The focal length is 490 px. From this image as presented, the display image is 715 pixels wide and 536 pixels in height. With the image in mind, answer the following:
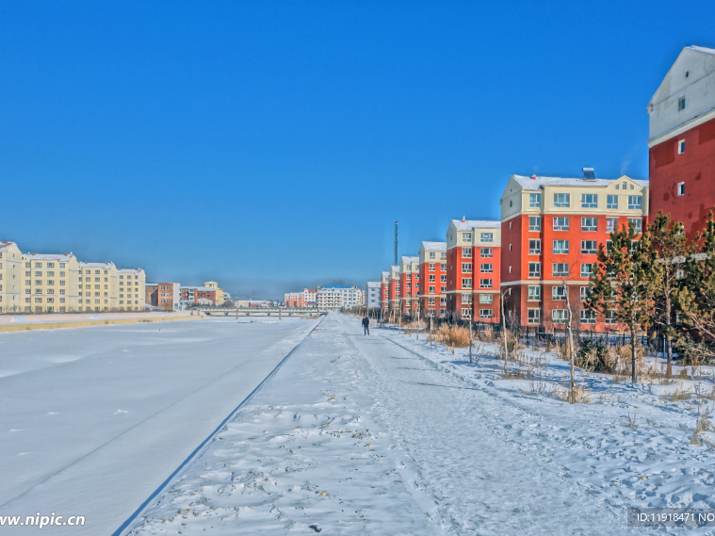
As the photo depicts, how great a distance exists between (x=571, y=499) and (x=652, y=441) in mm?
3230

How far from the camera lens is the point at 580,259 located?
46.3m

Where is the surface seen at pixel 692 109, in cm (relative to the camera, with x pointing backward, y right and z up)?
(-2397, 1675, 789)

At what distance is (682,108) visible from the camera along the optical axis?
24.9 metres

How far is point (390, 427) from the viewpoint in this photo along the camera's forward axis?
9167 millimetres

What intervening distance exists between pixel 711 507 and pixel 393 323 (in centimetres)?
5363

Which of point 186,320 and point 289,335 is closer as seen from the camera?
point 289,335

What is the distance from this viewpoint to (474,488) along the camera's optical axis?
6034mm

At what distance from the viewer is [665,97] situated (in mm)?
26174

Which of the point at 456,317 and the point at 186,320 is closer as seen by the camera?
the point at 456,317

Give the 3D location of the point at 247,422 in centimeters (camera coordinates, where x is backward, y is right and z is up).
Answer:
(-935, -210, -295)

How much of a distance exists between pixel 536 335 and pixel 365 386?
1817 cm

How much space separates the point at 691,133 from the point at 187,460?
2722 centimetres

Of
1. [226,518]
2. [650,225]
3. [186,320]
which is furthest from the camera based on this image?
[186,320]

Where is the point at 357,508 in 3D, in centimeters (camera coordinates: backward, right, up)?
(-549, 0, -271)

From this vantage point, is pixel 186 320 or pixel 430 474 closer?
pixel 430 474

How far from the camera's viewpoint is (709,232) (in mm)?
13112

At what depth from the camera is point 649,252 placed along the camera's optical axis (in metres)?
15.4

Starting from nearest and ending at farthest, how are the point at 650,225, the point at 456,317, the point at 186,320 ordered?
1. the point at 650,225
2. the point at 456,317
3. the point at 186,320

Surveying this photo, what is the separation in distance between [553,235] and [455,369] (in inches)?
1299

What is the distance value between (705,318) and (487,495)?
10.6 metres

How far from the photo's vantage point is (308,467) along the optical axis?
22.5 feet

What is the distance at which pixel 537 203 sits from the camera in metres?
46.8
